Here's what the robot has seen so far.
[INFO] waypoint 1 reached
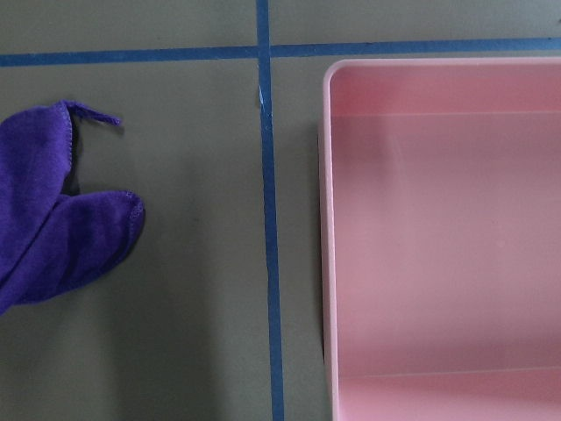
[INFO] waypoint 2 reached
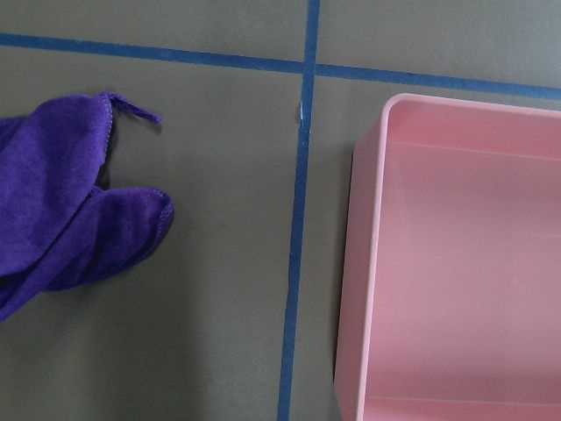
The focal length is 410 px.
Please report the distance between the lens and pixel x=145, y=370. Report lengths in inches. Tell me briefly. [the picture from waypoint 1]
Pixel x=145, y=370 has a depth from the camera of 13.4 inches.
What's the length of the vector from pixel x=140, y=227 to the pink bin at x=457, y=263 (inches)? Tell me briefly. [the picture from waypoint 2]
Straight-line distance, pixel x=140, y=227 to the pink bin at x=457, y=263: 10.5 inches.
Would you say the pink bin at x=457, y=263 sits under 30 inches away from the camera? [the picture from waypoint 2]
Yes
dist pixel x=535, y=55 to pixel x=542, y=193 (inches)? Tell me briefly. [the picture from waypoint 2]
Straight-line distance, pixel x=535, y=55 to pixel x=542, y=193: 4.8 inches.
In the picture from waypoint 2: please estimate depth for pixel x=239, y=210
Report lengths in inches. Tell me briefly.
Relative to the camera, pixel x=239, y=210 sits at a depth of 13.4 inches.
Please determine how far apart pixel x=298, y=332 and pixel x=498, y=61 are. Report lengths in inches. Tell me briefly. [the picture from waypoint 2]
A straight line from pixel x=298, y=332 to pixel x=498, y=61 would be 11.6 inches long.
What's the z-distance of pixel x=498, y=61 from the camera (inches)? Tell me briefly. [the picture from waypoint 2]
Looking through the camera, pixel x=498, y=61 is about 14.0 inches away.
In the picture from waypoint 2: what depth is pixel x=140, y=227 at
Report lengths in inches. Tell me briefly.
The depth of pixel x=140, y=227 is 12.6 inches.
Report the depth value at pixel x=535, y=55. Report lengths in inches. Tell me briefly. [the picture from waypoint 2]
In camera coordinates, pixel x=535, y=55 has a depth of 14.1 inches.
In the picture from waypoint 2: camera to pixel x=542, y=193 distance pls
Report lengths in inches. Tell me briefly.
The camera is separated from pixel x=542, y=193 by 14.0 inches.
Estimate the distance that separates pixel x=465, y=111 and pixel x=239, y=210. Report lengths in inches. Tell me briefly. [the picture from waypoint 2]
The real-world distance between pixel x=465, y=111 and pixel x=239, y=210 is approximately 7.3 inches.
